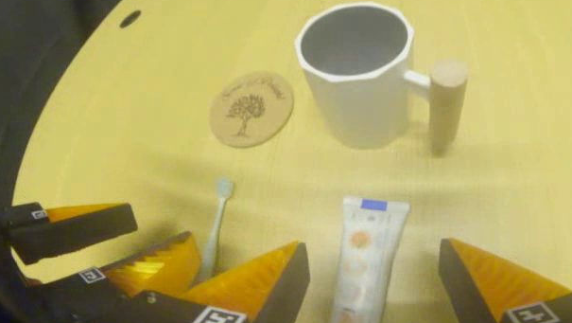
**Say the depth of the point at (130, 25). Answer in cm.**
49.7 cm.

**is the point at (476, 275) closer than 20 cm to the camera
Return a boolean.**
true

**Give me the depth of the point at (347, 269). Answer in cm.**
18.8 cm from the camera.

